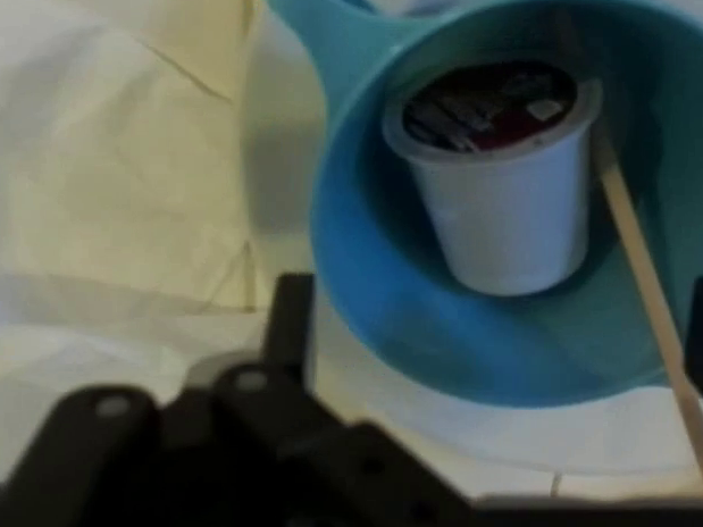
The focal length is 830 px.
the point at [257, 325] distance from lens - 26.6 cm
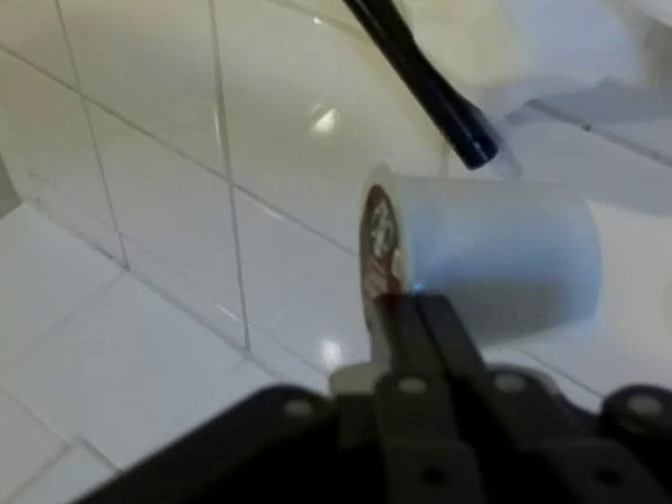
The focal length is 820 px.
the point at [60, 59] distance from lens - 42.7 cm
